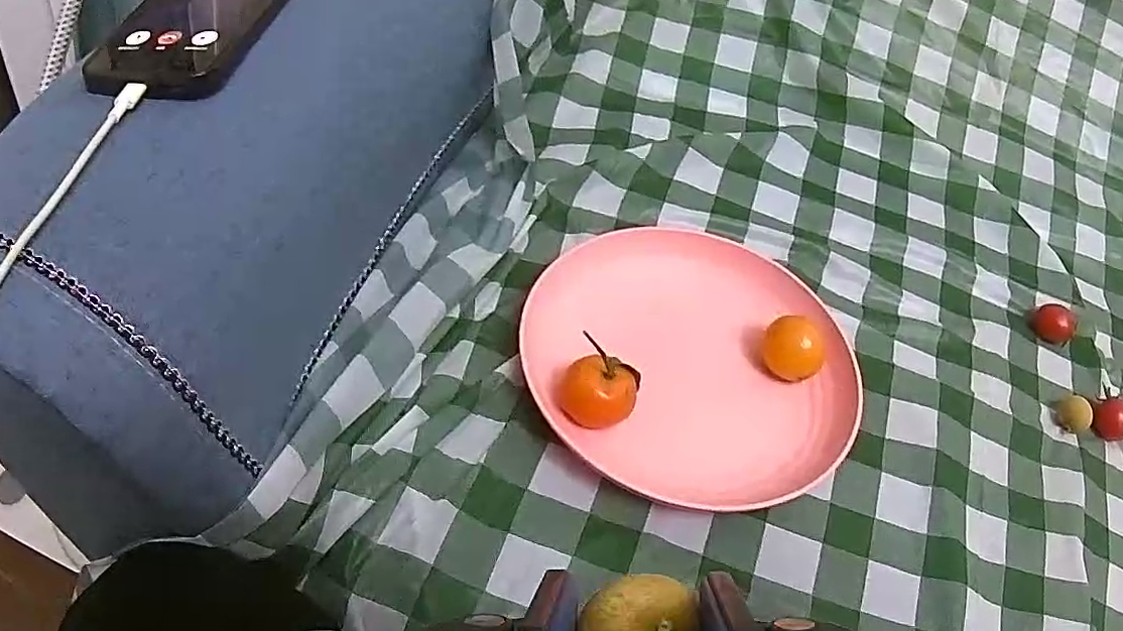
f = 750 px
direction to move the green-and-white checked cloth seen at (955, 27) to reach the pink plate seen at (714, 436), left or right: left
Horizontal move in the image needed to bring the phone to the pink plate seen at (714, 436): right.
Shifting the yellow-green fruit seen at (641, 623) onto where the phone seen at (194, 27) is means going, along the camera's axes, 21.0cm left, 21.4cm up and 15.0cm forward.
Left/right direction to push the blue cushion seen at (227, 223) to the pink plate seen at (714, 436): right.
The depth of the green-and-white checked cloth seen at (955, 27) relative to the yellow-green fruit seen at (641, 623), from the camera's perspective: farther.
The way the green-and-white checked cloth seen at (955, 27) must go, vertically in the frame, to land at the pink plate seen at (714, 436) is down.
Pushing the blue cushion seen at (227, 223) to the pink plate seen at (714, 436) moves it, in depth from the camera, farther
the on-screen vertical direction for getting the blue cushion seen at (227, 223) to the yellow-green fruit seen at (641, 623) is down
